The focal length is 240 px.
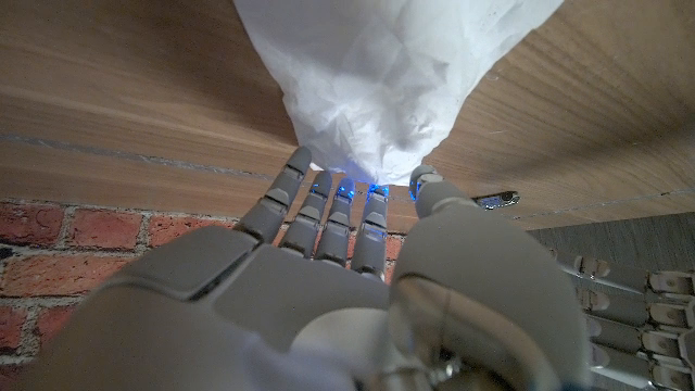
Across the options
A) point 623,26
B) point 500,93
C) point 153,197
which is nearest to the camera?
point 623,26

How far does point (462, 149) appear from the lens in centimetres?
20.9

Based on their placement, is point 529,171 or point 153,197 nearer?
point 529,171

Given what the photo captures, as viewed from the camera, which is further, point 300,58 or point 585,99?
point 585,99

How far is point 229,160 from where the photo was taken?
22.9cm

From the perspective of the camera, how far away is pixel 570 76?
5.11 inches

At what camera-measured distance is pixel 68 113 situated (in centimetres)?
15.8

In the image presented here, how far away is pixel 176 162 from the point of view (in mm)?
233

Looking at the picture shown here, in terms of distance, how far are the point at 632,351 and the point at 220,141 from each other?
0.347 metres

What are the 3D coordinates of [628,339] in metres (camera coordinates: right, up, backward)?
(0.205, -0.093, -0.179)

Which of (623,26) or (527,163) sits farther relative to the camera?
(527,163)

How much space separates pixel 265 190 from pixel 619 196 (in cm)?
51.1

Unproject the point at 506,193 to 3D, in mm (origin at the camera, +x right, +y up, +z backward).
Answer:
(211, 13, -329)

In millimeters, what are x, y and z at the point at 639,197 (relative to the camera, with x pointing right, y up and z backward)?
(433, 10, -364)

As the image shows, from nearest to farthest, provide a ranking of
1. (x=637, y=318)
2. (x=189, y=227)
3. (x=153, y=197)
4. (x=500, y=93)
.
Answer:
(x=500, y=93) < (x=637, y=318) < (x=153, y=197) < (x=189, y=227)

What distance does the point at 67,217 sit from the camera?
37.8 cm

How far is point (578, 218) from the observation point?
0.540 metres

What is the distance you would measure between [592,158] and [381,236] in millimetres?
247

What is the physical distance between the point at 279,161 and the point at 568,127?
0.775 ft

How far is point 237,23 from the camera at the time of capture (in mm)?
100

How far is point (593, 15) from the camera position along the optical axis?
0.098m

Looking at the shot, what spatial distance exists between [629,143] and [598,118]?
71 millimetres

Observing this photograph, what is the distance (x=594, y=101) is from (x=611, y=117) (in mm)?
34
